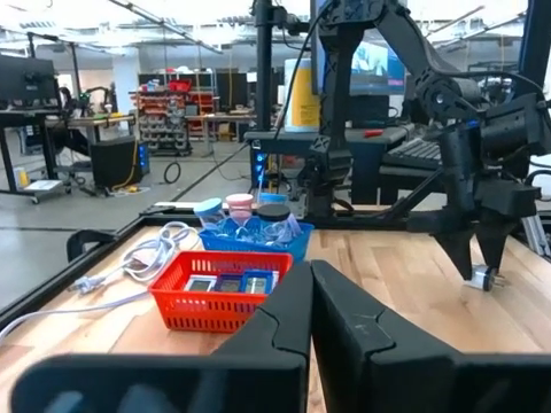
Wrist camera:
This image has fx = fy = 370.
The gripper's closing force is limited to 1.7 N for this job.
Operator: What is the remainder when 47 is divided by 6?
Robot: 5
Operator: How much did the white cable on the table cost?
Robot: Can't tell from a photo
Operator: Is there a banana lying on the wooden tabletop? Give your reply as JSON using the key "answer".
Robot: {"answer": "no"}
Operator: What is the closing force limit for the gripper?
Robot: 1.7 N
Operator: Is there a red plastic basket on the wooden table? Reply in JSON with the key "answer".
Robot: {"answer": "yes"}
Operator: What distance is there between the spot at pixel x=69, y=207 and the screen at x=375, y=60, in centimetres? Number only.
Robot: 339
